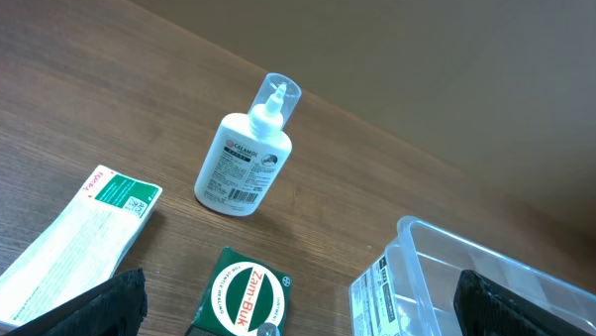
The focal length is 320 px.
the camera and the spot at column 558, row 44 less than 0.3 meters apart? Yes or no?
no
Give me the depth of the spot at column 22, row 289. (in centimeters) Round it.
17
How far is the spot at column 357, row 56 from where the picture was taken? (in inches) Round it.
23
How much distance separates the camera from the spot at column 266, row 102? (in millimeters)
249
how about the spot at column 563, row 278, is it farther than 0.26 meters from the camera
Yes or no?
yes
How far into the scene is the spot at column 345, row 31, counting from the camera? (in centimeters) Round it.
55
